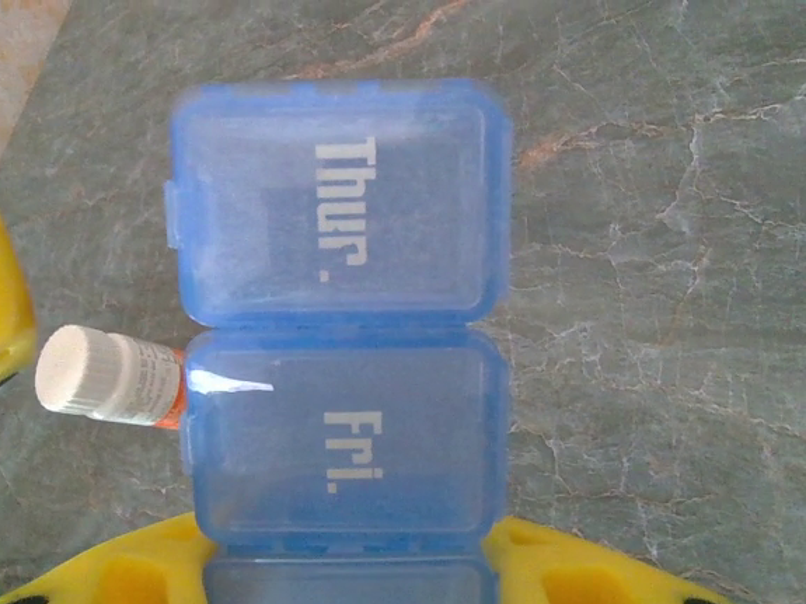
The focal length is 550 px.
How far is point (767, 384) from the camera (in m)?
0.184
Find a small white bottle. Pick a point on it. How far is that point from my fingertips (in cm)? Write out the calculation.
Where the fingertips would meet: at (365, 537), depth ≈ 9.3 cm
Small white bottle: at (97, 374), depth ≈ 25.1 cm
Forward = object depth − fingertip depth = 25.1 − 9.3 = 15.8 cm
Right of the fingertips ≈ -12.3 cm
Down from the fingertips ≈ -1.5 cm
Distance = √(forward² + right² + down²) = √(15.8² + (-12.3)² + (-1.5)²) = 20.1 cm
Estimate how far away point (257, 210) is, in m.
0.064
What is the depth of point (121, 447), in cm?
34.3
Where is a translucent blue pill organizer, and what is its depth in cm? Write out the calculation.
Pixel: (327, 202)
Edge pixels: (166, 205), (508, 201)
Apparent span = √((508 − 166)² + (205 − 201)²) = 342 px
Actual span ≈ 4.1 cm
Distance = focal length × actual span / apparent span = 550 × 4.1 / 342 = 6.6 cm
